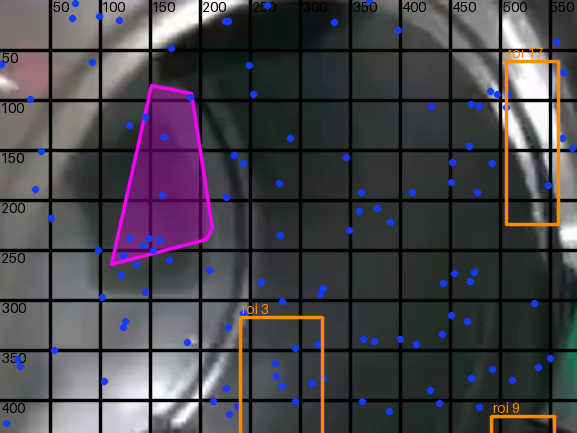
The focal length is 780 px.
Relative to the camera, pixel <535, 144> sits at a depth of 586 millimetres.
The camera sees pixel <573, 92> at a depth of 592 millimetres.
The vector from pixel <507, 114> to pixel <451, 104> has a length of 42 millimetres.
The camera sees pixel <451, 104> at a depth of 573 millimetres.
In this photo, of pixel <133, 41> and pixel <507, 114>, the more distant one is pixel <507, 114>.
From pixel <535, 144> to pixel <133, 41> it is 335 millimetres.
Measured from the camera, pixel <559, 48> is 575 millimetres away.
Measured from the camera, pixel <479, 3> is 539 millimetres away.
